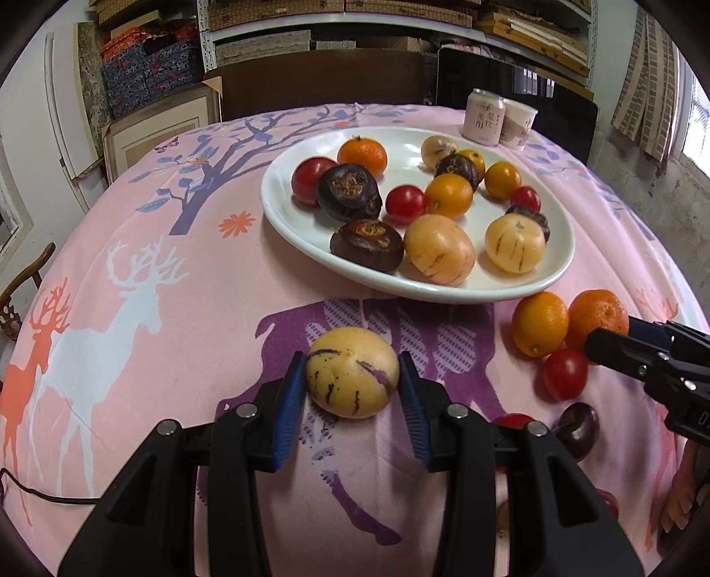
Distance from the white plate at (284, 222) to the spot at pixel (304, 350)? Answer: ~7.6 cm
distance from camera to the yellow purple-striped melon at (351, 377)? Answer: About 9.9 cm from the camera.
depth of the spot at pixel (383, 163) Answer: 22.3 cm from the camera.
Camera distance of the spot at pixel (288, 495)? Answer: The spot at pixel (288, 495) sits about 9.2 cm away.
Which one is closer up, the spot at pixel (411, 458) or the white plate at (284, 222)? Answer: That's the spot at pixel (411, 458).
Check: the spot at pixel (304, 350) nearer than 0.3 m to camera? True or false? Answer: True.
